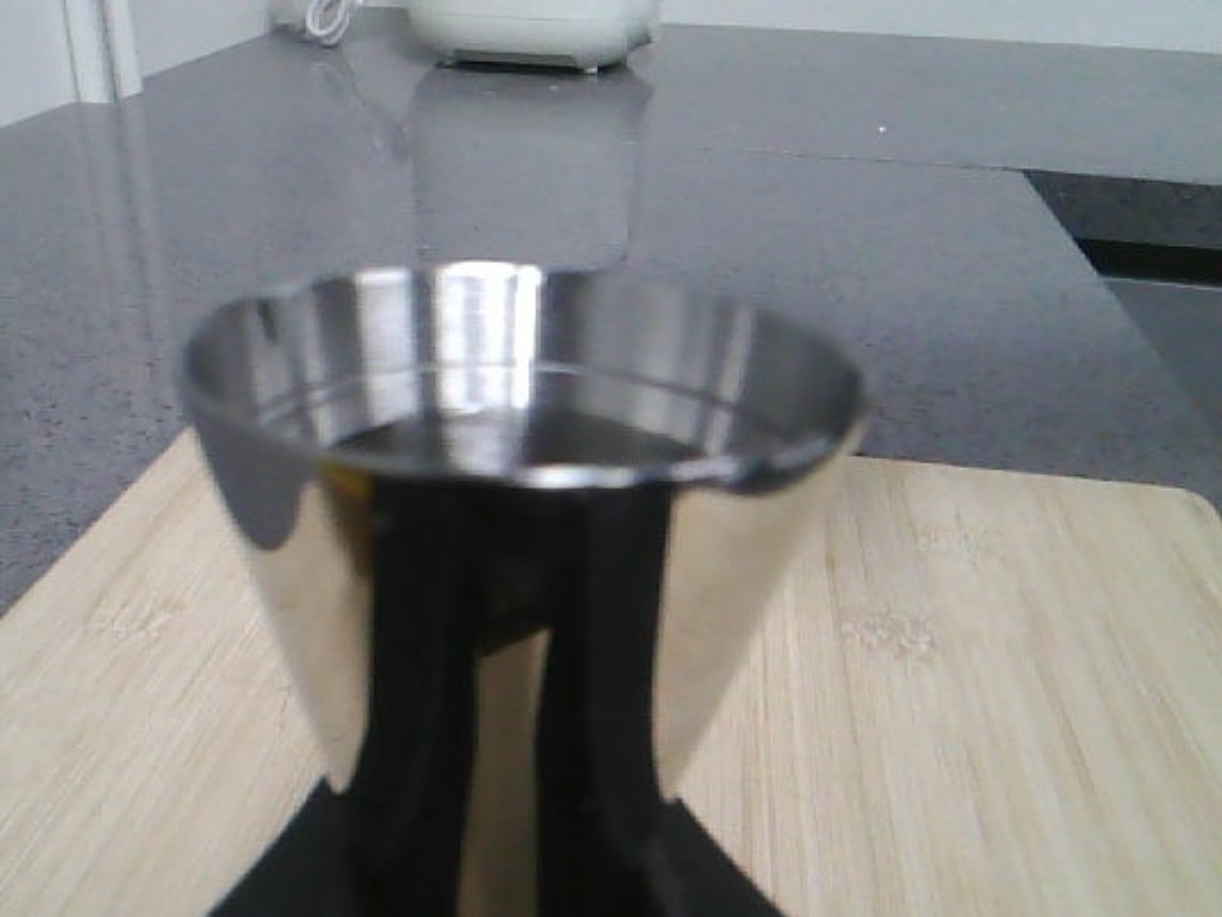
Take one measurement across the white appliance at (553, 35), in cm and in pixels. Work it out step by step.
Real size ≈ 19.4 cm
Edge pixels: (418, 35), (653, 35)
Size in pixels = 653 − 418 = 235 px
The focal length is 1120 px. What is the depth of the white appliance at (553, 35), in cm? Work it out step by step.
Distance from the camera = focal length × real size / size in pixels = 1120 × 19.4 / 235 = 92.5 cm
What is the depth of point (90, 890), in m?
0.18
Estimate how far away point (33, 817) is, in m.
0.19
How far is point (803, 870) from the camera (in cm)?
18.7
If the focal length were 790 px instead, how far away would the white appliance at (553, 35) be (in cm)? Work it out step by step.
Distance from the camera = focal length × real size / size in pixels = 790 × 19.4 / 235 = 65.2 cm
